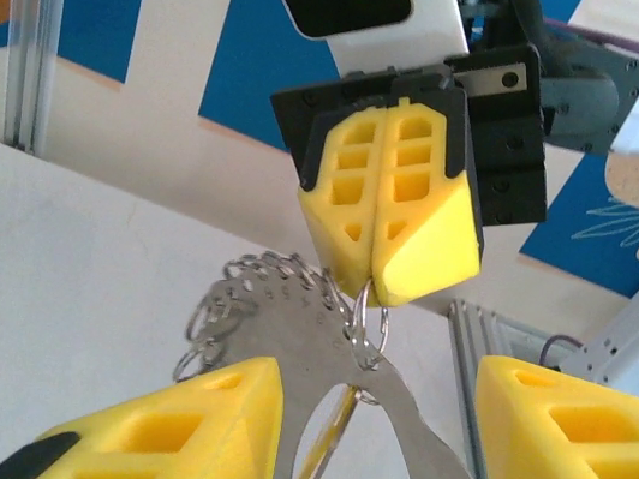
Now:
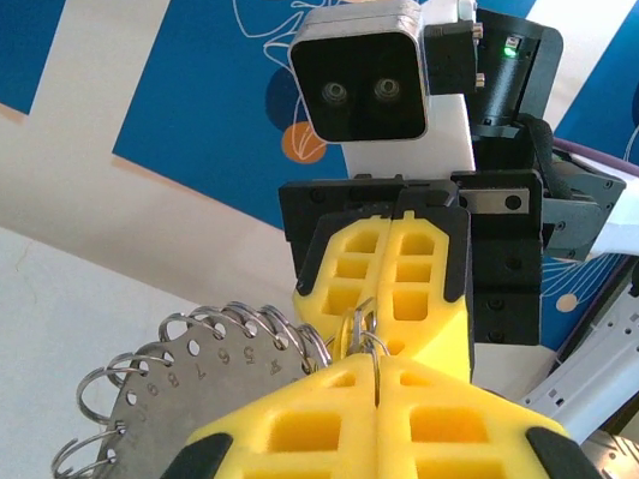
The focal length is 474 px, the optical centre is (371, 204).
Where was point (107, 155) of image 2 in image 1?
[194, 117]
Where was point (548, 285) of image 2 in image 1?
[627, 234]
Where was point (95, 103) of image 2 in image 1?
[180, 69]
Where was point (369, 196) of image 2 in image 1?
moved
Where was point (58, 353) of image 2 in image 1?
[168, 298]
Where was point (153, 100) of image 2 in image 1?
[231, 62]
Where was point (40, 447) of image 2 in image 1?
[163, 375]
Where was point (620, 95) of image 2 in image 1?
out of view
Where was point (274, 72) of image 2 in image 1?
hidden
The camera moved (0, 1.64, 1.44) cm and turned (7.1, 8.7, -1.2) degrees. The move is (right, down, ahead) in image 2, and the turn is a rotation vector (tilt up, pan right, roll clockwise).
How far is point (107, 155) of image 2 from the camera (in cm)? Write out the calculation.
In image 1: (194, 117)
Lens distortion: small
Without the rotation = (194, 117) rotated by (-7.1, -8.7, 1.2) degrees = (111, 168)
Shift in y = 168 - 155 = 13 px
Pixels from centre = 168 - 204 = -36 px
Depth = (focal length × move down - pixels from centre × move ahead) / shift = (474 × 1.64 - (-36) × 1.44) / 13 = (777.36 - (-51.84)) / 13 = 829.2 / 13 = 63.8 cm
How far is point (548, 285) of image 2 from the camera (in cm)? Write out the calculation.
In image 1: (627, 234)
Lens distortion: small
Without the rotation = (627, 234) rotated by (-7.1, -8.7, 1.2) degrees = (542, 294)
Shift in y = 294 - 285 = 9 px, too small to triangulate
Depth ≈ 76.7 cm
